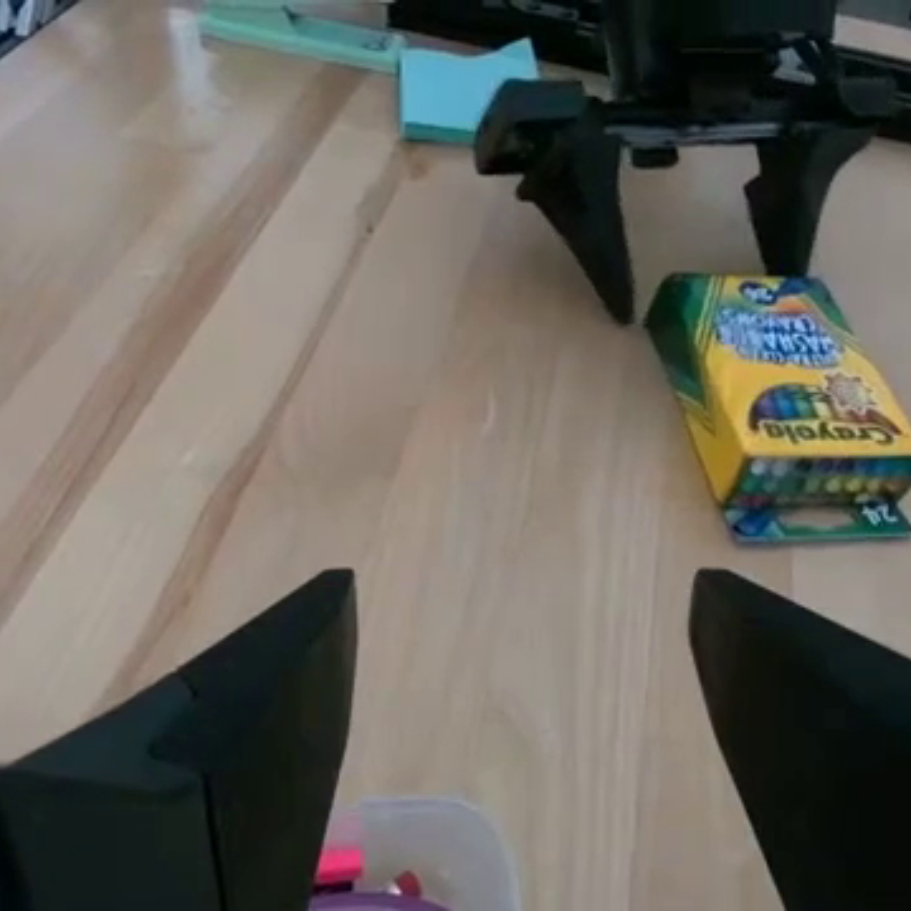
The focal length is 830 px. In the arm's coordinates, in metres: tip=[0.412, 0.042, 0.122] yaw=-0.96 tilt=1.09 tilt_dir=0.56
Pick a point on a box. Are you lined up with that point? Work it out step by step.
Box: at (808, 444)
Spot straight below the gripper: (436, 875)
Offset right in the picture ≈ 0.122 m
Offset up in the picture ≈ 0.131 m
Picture right, in the arm's axes = (cos(yaw), sin(yaw)) = (cos(-0.96), sin(-0.96)) = (0.574, -0.819)
Picture up, in the arm's axes = (-sin(yaw), cos(yaw)) = (0.819, 0.574)
Move = offset right * picture right + offset up * picture up = 0.122 * (0.574, -0.819) + 0.131 * (0.819, 0.574) = (0.177, -0.025) m
New position = tip + move = (0.412, 0.042) + (0.177, -0.025) = (0.589, 0.017) m
Length of the move = sqrt(0.177^2 + (-0.025)^2) = 0.179 m
Lined up (within 0.02 m)? 0.179 >= 0.02, so no
